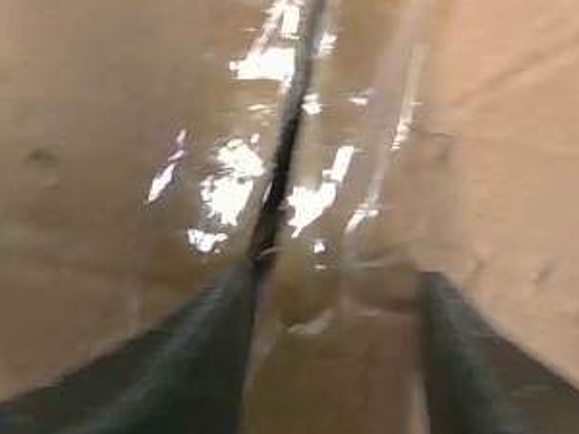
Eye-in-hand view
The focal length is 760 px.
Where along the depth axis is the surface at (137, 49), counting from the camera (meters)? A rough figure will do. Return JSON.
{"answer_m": 0.13}
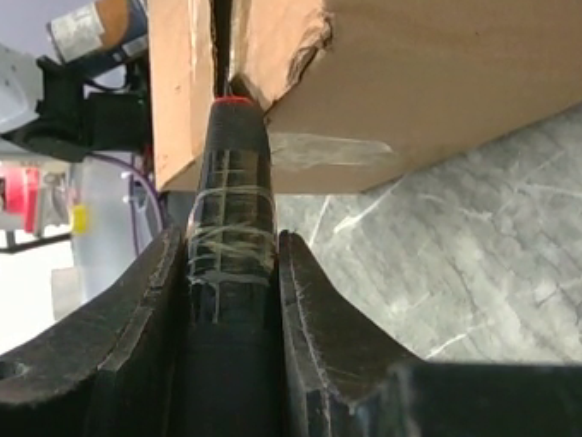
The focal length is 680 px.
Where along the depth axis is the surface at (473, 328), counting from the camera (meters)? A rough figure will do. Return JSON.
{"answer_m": 0.27}
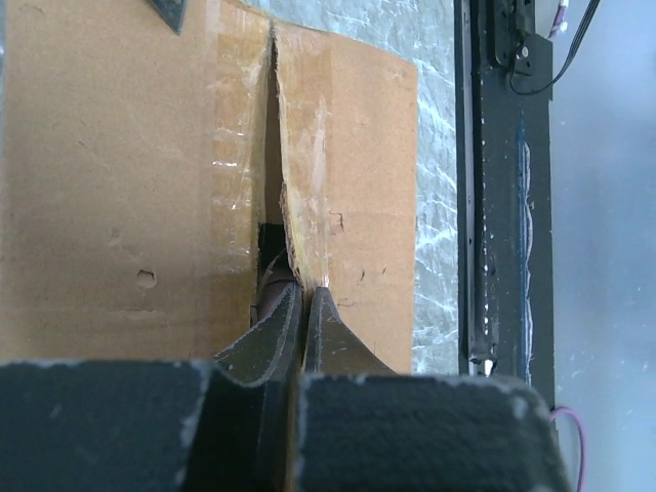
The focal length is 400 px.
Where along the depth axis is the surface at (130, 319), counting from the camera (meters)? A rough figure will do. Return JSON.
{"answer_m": 0.13}
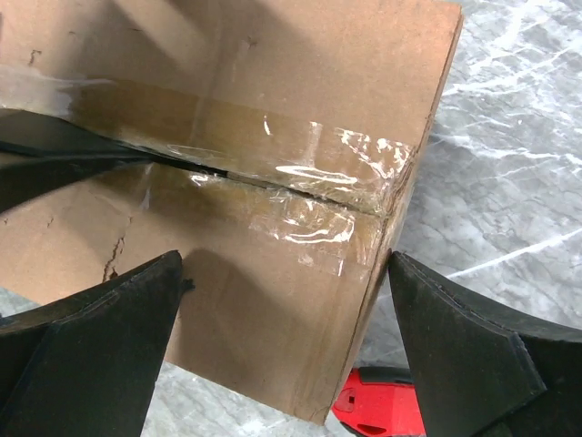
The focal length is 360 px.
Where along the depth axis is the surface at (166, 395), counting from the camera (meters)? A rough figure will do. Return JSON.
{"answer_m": 0.26}
